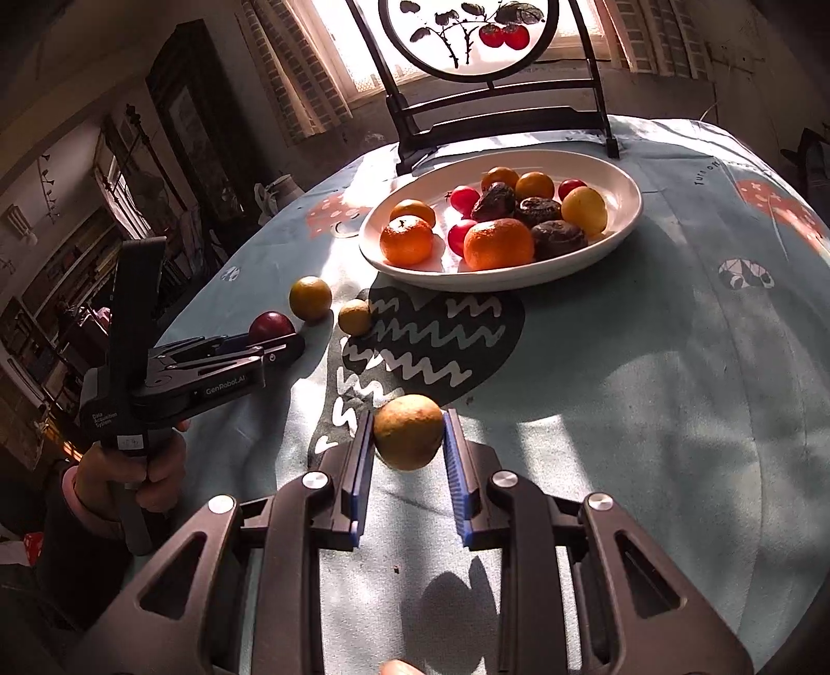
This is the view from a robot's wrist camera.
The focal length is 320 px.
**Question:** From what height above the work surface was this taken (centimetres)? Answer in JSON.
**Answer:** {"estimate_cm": 14.2}

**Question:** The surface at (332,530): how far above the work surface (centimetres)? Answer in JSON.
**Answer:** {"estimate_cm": 7.7}

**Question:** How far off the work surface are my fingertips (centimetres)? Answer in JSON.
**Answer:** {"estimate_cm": 3.1}

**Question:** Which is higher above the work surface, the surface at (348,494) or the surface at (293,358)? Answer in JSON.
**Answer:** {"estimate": "surface at (348,494)"}

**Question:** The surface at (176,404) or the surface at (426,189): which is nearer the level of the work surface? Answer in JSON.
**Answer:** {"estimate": "surface at (426,189)"}

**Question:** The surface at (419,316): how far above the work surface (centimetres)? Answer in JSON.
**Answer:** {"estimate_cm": 0.0}

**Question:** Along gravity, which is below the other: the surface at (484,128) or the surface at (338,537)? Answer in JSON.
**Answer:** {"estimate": "surface at (484,128)"}

